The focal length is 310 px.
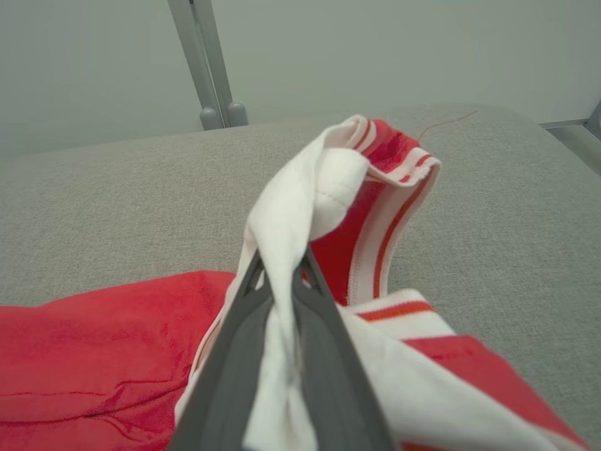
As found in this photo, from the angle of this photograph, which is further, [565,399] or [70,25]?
[70,25]

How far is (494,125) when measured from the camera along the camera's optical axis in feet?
1.217

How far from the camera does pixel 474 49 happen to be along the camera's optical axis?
662mm

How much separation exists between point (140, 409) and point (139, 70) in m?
0.628

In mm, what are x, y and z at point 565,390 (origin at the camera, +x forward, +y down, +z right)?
(191, 98, 158)

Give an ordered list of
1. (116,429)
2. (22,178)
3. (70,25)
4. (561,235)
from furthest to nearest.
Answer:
(70,25) → (22,178) → (561,235) → (116,429)

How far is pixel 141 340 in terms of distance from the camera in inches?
7.48

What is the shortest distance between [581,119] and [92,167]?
3.746 ft

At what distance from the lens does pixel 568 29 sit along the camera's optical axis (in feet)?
2.180

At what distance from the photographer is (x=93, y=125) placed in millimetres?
638

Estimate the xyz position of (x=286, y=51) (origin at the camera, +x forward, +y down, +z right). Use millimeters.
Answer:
(592, -338, -27)

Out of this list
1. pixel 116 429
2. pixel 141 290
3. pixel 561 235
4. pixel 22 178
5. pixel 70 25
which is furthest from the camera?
pixel 70 25

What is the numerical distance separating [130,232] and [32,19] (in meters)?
0.529

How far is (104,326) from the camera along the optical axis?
191 millimetres

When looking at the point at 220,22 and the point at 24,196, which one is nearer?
the point at 24,196

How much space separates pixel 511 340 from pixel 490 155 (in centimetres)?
20.1

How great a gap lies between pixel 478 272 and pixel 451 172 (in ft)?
0.375

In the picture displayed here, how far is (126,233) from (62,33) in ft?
1.669

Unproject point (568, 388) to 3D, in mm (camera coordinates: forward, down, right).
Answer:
(192, 98, 160)

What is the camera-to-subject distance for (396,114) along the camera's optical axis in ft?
1.280

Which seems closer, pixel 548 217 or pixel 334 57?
pixel 548 217

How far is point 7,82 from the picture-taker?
0.539 m

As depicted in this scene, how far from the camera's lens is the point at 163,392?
0.172 m
